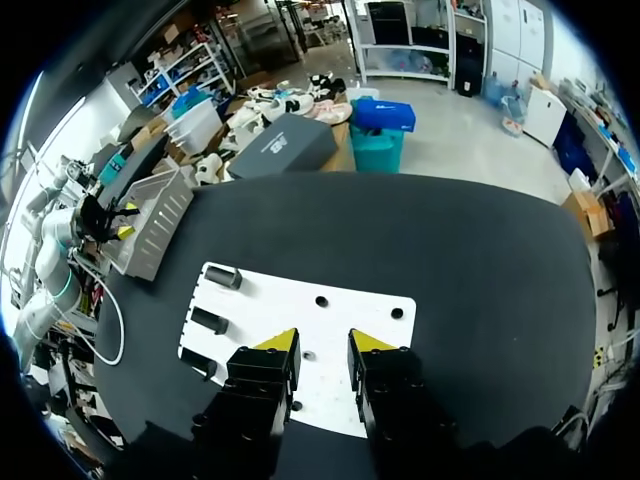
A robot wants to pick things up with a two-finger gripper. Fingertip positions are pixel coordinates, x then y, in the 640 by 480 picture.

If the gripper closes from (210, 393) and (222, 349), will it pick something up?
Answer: Yes

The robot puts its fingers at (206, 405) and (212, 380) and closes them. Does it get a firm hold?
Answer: No

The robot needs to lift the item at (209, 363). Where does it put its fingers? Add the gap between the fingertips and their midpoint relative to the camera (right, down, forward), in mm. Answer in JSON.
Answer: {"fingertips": [[200, 376], [209, 348]], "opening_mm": 45, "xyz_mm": [-156, 146, 214]}

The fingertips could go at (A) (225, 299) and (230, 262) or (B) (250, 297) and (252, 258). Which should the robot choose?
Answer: A

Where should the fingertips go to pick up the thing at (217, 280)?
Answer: [[223, 295], [232, 265]]

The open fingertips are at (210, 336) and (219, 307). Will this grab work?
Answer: Yes

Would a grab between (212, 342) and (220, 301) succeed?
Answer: Yes

